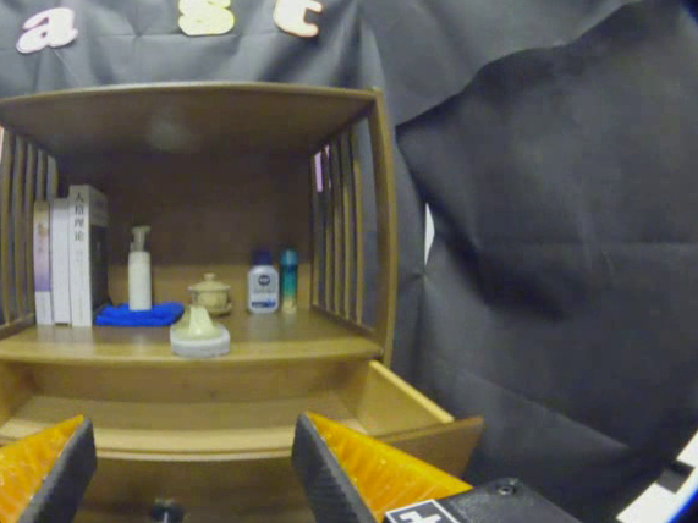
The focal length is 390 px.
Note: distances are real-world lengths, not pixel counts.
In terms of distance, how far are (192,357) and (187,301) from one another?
0.342 metres

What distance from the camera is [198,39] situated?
104.9cm

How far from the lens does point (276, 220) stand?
2.622 feet

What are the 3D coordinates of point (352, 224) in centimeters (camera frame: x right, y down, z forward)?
(0.7, -6.6, 62.2)

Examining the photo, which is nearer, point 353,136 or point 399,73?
point 353,136

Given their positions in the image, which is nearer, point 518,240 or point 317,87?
point 317,87

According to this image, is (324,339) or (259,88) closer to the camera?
(259,88)

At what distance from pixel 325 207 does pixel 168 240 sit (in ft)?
1.053

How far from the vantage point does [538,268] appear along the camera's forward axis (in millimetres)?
746

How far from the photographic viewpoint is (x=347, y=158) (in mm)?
631

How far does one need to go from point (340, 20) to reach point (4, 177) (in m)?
1.318

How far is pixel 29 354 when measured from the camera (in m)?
0.347

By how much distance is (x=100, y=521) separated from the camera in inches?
7.04

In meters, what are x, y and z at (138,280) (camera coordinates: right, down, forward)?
(-0.389, 0.041, 0.660)

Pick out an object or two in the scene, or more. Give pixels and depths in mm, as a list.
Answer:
- glossy white plastic pump bottle (139,269): 662 mm
- brown wooden cabinet (177,121): 529 mm
- wooden countertop (289,342): 528 mm

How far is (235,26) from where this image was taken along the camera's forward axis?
1.100m

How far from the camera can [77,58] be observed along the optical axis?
875 mm

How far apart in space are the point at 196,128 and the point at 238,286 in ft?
1.210
